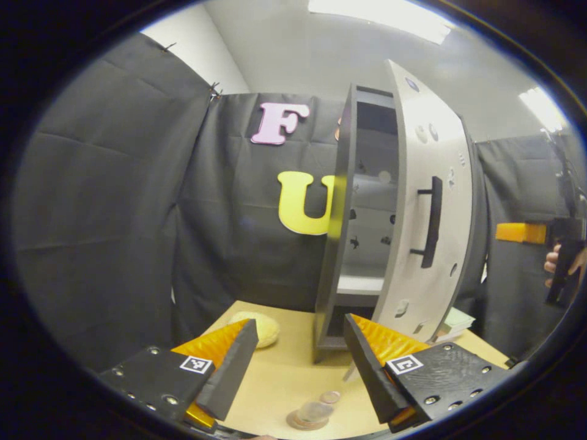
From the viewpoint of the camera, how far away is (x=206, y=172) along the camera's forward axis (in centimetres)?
89.7

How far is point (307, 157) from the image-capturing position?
930 millimetres

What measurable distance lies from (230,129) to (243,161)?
0.881ft

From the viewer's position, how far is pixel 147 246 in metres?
0.674

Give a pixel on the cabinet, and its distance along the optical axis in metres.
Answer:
(338,244), 0.409 metres

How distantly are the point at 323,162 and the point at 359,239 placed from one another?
0.471m

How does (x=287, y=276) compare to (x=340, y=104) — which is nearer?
(x=287, y=276)

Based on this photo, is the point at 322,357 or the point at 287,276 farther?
the point at 287,276

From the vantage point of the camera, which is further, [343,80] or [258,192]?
[343,80]

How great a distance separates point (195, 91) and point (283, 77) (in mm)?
1661

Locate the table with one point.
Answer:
(277, 379)

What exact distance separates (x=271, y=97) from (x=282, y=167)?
0.601 m

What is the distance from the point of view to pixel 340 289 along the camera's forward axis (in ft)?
1.438

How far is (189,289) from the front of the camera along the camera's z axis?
2.977ft

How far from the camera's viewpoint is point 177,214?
876mm

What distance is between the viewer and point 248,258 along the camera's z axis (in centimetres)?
87.9

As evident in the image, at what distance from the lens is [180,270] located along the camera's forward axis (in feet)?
2.933

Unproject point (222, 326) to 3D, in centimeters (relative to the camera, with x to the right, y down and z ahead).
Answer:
(-29.0, 48.1, 63.5)

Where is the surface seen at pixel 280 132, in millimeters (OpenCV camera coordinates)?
(-72, -540, 968)

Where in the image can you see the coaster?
(301,423)
